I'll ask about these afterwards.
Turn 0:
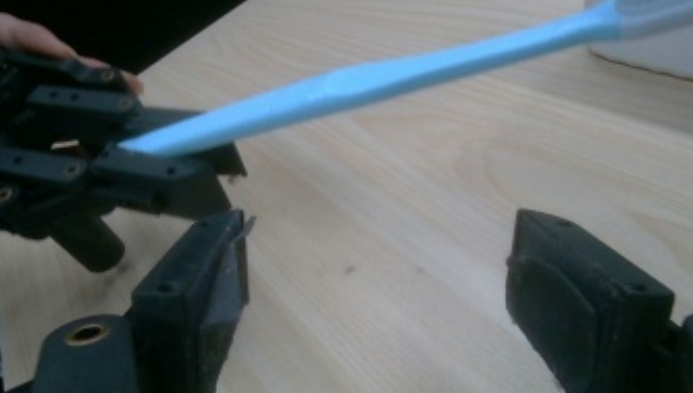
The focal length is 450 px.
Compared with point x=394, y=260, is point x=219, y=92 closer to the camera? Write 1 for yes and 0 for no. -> 0
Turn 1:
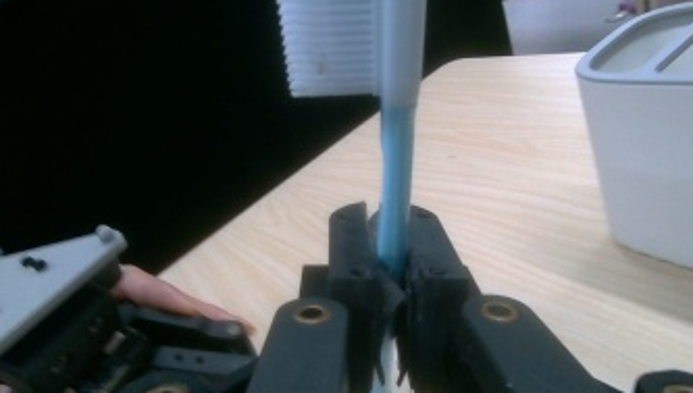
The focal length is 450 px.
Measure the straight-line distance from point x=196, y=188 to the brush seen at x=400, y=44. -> 0.853 m
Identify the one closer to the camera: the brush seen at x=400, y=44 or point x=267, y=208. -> the brush seen at x=400, y=44
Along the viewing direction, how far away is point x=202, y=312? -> 0.207 m
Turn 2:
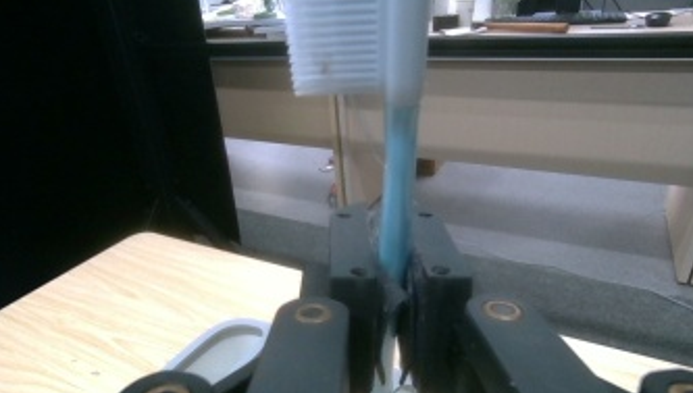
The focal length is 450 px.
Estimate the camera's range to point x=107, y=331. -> 0.440 m
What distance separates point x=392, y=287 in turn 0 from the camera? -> 0.192 m
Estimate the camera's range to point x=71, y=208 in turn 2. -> 1.204 m
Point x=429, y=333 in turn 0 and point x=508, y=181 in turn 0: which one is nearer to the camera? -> point x=429, y=333 in turn 0
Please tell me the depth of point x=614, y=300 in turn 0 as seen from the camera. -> 0.061 m
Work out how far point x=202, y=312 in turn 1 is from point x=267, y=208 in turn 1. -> 0.312 m
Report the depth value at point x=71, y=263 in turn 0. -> 0.282 m
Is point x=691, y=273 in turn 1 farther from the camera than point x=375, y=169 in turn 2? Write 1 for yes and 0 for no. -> 0
